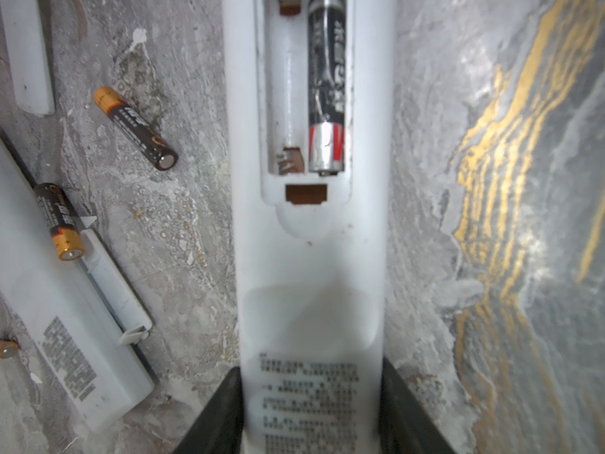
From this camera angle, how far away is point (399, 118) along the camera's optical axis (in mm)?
82

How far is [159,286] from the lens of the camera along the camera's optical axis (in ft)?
0.42

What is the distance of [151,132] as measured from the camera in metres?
0.11

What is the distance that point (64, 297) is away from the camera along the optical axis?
5.03 inches

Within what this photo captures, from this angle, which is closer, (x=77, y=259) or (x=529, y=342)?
(x=529, y=342)

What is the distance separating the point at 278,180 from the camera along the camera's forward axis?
7.2 centimetres

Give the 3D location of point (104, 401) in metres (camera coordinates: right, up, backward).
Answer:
(-0.096, -0.080, -0.125)

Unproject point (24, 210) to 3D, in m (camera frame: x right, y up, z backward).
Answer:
(-0.145, 0.008, -0.137)

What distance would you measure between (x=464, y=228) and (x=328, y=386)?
0.06 meters

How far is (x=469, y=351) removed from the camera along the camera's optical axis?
83 mm

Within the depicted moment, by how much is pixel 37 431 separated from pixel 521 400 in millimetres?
312

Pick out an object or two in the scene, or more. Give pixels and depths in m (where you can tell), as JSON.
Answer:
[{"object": "slim white plastic remote control", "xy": [310, 275]}, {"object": "grey marbled table", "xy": [465, 117], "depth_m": 0.075}]

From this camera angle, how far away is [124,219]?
0.431ft

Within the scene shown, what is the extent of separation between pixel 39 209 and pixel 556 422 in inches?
9.53

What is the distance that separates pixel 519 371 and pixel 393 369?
3.9cm

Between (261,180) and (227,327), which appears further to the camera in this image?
(227,327)

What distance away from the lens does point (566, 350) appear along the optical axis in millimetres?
73
